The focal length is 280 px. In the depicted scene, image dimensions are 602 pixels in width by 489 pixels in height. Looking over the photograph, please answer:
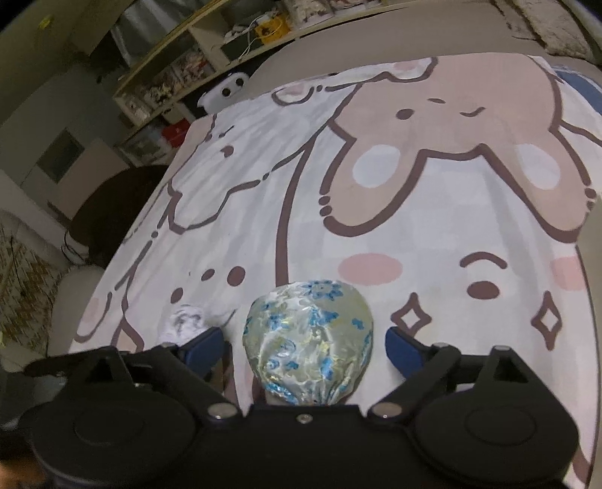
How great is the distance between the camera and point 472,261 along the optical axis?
17.5cm

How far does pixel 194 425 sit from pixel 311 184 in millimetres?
265

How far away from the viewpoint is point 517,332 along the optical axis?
0.14m

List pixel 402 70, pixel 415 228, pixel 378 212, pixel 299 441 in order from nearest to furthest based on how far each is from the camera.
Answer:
pixel 299 441 < pixel 415 228 < pixel 378 212 < pixel 402 70

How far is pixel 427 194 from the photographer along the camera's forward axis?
219 mm

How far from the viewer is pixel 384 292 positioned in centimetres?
19.5

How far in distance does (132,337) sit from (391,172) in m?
0.33

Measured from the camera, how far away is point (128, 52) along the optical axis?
1.06 m

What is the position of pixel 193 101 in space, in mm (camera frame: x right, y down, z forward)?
(-542, -757, 1098)

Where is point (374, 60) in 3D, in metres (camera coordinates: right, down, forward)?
(0.128, -0.379, 0.421)

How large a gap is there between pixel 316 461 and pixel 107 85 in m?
2.75

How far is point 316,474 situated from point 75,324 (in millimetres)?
1088

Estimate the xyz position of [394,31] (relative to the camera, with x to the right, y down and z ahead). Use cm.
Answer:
(21.0, -55.6, 48.4)

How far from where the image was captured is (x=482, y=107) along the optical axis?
0.24m

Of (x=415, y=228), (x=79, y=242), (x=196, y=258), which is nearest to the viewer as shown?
(x=415, y=228)

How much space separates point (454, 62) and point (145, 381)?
19.25 inches

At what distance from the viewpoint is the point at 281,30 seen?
0.78 meters

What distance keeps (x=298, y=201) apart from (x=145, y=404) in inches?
9.83

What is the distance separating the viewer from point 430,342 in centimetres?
16.2

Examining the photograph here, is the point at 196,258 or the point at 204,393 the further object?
the point at 196,258

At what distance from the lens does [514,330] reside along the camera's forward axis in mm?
138

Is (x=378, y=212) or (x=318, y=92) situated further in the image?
(x=318, y=92)

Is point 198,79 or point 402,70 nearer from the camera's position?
point 402,70
